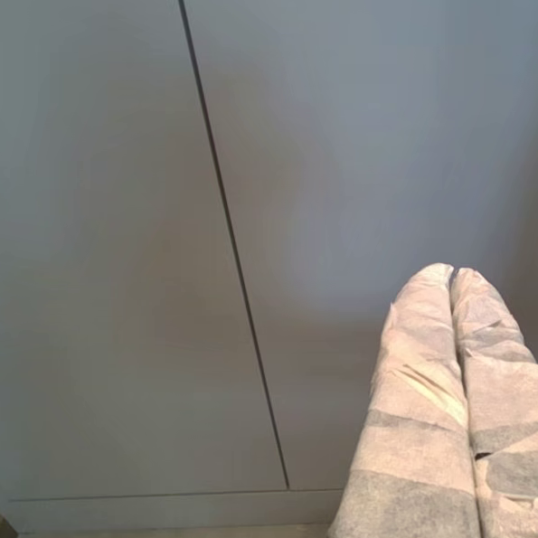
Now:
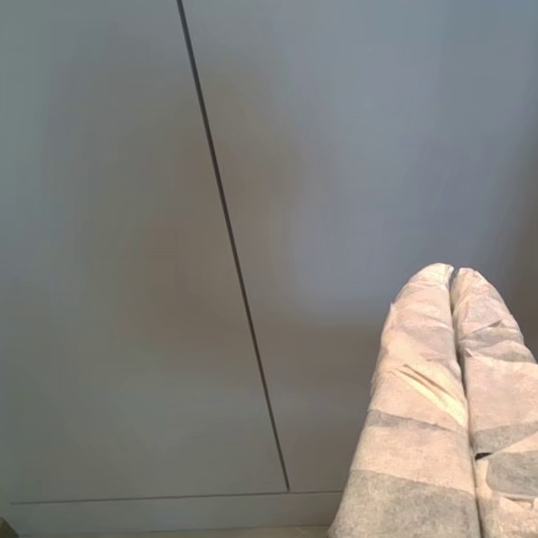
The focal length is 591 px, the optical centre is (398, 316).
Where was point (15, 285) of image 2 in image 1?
[15, 283]
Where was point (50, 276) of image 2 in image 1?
[49, 274]
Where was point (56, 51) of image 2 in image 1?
[55, 48]
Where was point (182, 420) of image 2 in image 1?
[181, 419]
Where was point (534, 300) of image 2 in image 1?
[535, 299]
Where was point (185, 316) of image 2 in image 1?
[185, 315]
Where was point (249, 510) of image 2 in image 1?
[248, 508]
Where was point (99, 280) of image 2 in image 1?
[99, 279]
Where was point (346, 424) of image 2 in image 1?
[346, 423]
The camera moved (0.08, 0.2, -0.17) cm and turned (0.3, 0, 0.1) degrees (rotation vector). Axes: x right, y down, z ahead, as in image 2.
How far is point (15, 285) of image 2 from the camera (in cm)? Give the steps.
Match in image 1: (15, 283)
Lens distortion: small
With the camera's turn undone = (15, 283) rotated by (-0.3, 0, -0.1) degrees = (15, 287)
Shift in y = 287 − 285 = 2 px, too small to triangulate
Depth by eye ≈ 65.9 cm
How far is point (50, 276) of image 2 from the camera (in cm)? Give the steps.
Match in image 1: (49, 274)
Lens distortion: small
With the camera's turn undone = (49, 274) rotated by (-0.3, 0, -0.1) degrees = (49, 278)
Shift in y = 278 − 276 = 2 px, too small to triangulate
Depth by eye ≈ 65.6 cm
